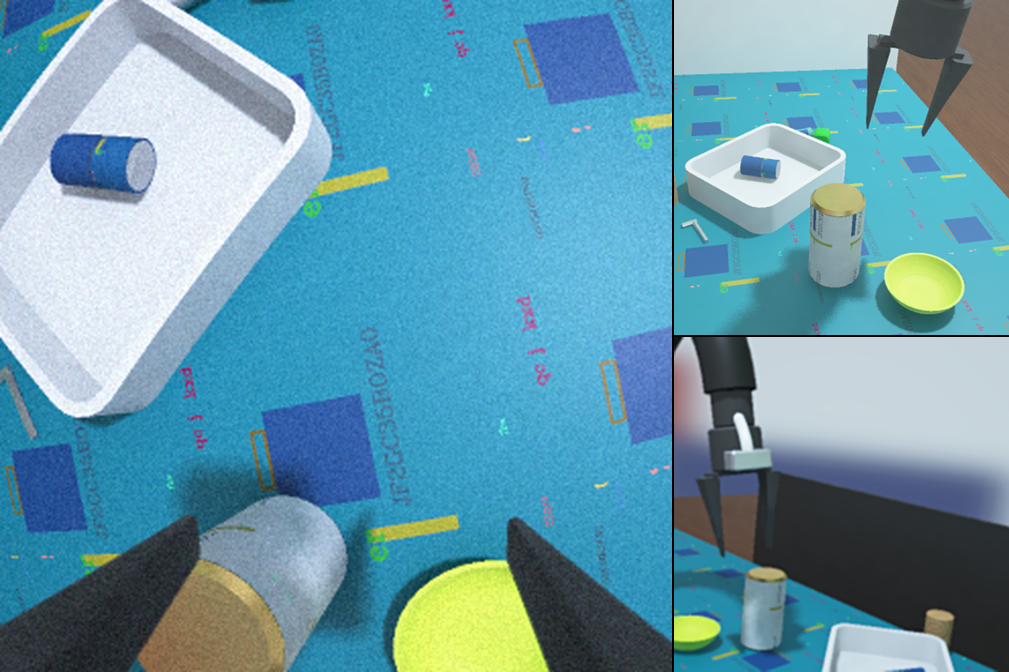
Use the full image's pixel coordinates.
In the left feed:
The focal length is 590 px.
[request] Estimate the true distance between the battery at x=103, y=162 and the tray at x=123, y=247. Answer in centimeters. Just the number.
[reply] 5.4
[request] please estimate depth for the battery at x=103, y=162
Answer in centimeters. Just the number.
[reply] 31.0
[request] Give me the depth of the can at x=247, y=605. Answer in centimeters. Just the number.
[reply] 18.7
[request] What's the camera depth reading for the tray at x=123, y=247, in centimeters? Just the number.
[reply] 34.0
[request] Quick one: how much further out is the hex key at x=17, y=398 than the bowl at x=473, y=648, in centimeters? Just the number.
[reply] 6.9
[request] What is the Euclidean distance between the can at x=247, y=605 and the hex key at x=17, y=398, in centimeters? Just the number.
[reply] 24.8
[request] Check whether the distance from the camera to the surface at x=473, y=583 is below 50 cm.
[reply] yes
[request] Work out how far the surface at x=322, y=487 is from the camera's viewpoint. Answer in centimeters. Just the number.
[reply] 30.7
